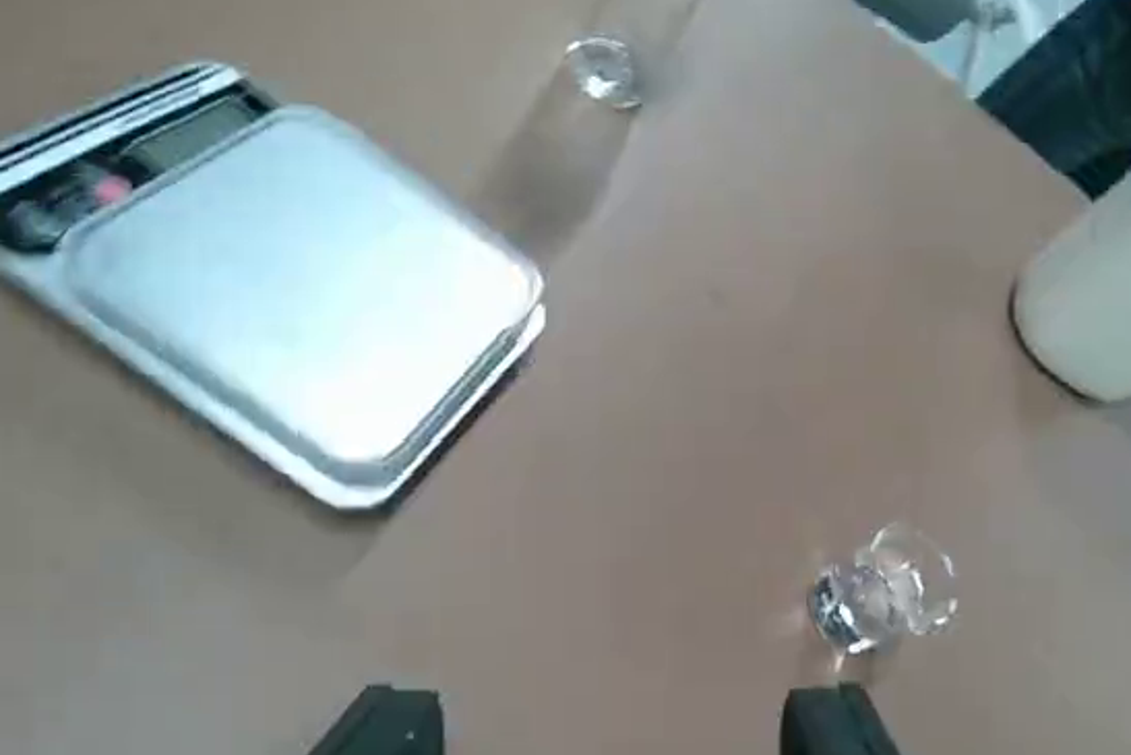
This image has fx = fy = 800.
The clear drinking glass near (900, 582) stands 4.3 cm high.
